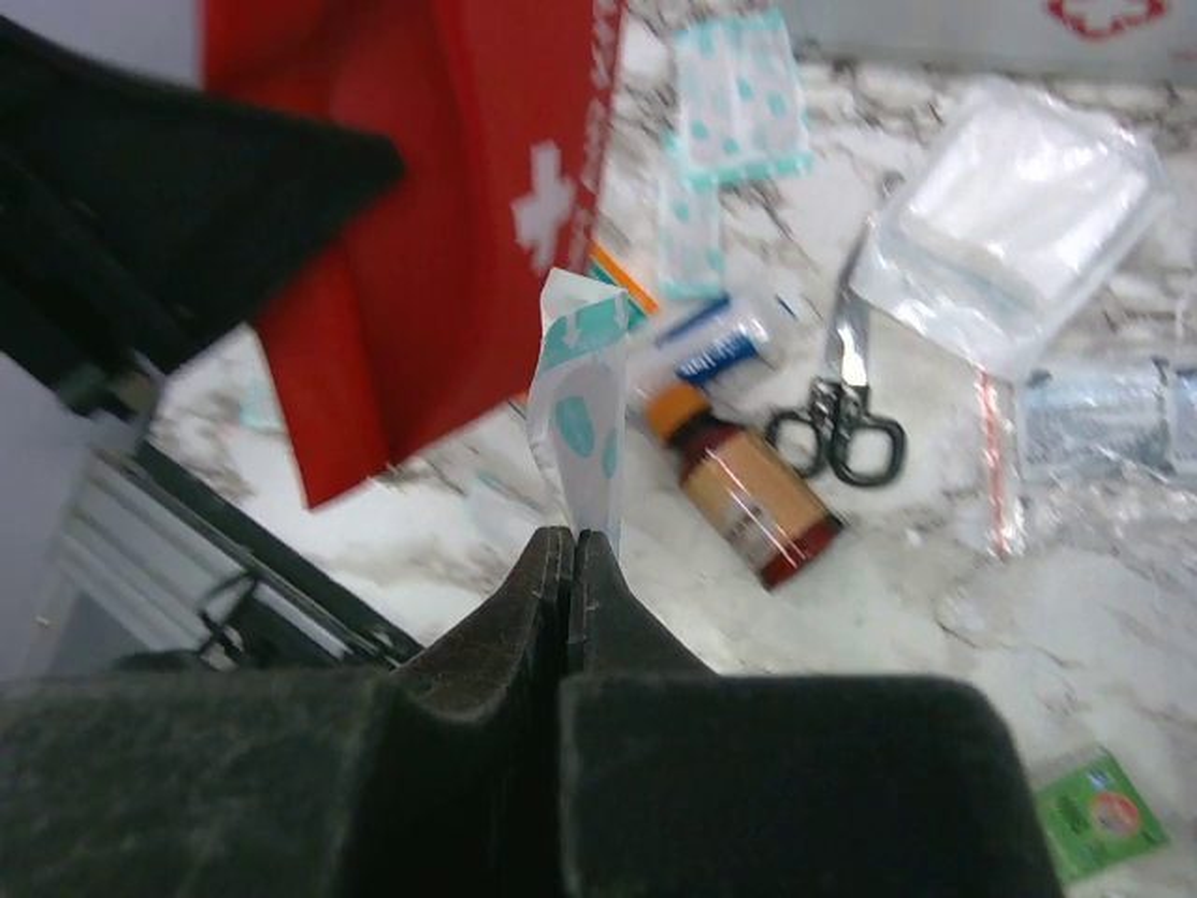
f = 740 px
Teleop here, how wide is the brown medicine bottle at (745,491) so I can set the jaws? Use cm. 4.1 cm
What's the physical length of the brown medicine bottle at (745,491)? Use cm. 10.0 cm
